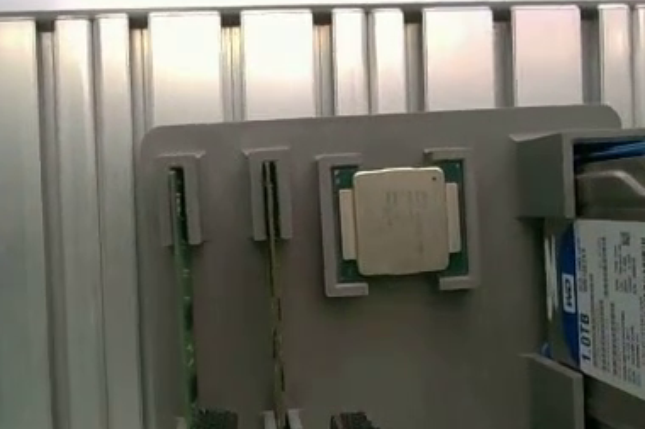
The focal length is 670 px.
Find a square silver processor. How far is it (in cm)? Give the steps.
Position in the image: (399, 202)
Edges: (397, 168), (402, 273)
Span in the image = √((402 - 397)² + (273 - 168)²) = 105 px
True span ≈ 4.3 cm
Depth = focal length × true span / span in the image = 670 × 4.3 / 105 = 27.4 cm
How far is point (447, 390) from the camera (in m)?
0.288
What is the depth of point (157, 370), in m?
0.289
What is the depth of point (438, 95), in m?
0.293
